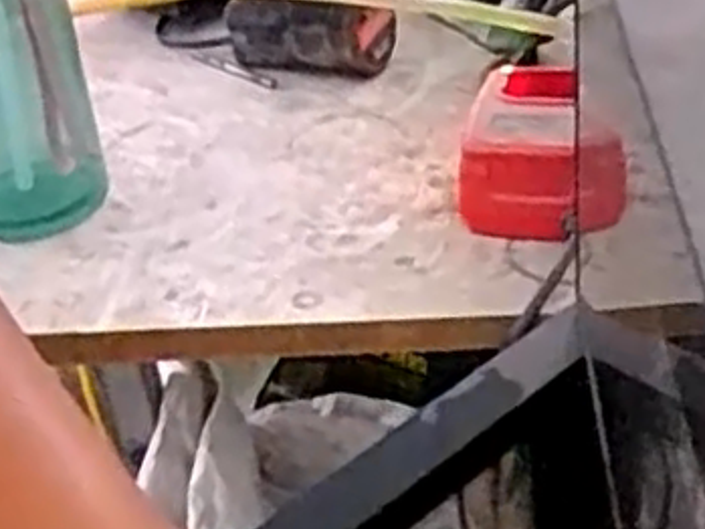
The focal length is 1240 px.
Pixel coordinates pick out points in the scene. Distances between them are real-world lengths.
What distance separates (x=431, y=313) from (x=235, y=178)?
0.149 metres

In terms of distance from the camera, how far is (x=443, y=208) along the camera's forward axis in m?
0.562

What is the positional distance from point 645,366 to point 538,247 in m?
0.164

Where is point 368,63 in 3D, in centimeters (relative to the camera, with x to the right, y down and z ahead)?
(0.9, -10.9, 66.8)

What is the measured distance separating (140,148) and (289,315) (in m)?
0.173

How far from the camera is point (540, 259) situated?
1.713ft

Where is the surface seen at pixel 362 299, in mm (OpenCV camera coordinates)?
(4, 14, 512)

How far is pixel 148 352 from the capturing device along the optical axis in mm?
515

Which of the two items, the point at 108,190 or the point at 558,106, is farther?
the point at 108,190

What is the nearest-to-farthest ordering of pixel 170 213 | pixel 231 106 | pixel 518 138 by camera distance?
pixel 518 138 < pixel 170 213 < pixel 231 106

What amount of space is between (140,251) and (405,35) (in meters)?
0.230

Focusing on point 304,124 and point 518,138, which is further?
point 304,124

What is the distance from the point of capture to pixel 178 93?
2.248 ft

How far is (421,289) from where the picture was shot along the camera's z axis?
1.681ft

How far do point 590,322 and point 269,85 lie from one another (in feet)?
1.110

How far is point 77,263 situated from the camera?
0.552 meters

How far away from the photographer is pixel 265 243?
555mm

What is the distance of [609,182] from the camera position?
0.513m

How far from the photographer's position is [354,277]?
0.525 metres

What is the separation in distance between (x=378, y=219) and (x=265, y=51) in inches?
6.74

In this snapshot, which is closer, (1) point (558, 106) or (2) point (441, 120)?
(1) point (558, 106)

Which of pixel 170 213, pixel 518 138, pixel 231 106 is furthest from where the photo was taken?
pixel 231 106

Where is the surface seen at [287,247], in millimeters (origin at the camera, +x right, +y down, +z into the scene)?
(-28, -8, 550)
